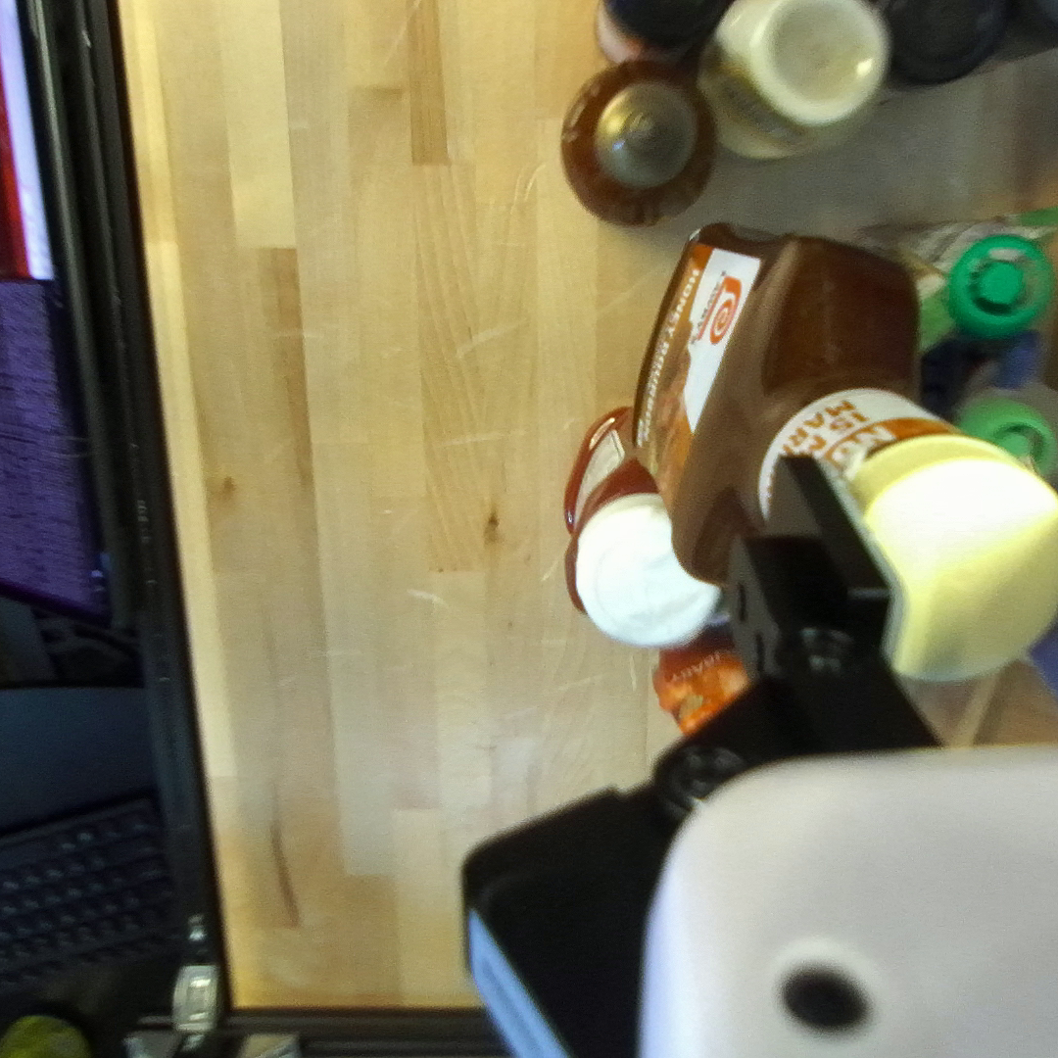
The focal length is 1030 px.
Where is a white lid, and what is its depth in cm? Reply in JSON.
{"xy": [651, 603], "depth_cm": 37.1}
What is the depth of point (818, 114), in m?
0.33
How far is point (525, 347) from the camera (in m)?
0.49
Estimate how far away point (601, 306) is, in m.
0.49
